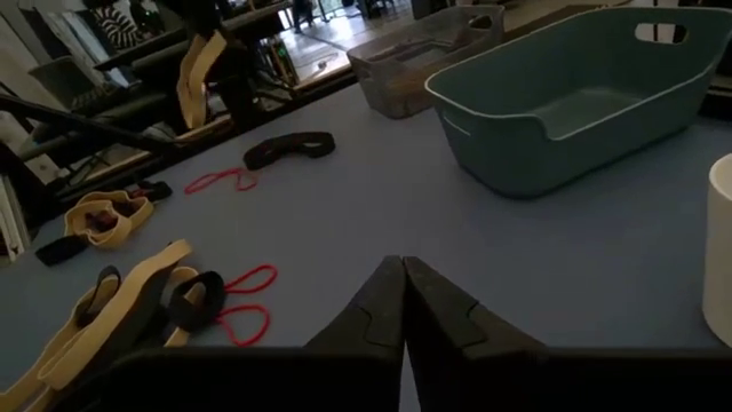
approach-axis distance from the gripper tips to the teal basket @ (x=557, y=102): 30.6 cm.
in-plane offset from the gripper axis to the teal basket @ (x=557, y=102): Right 18.4 cm / up 2.3 cm.
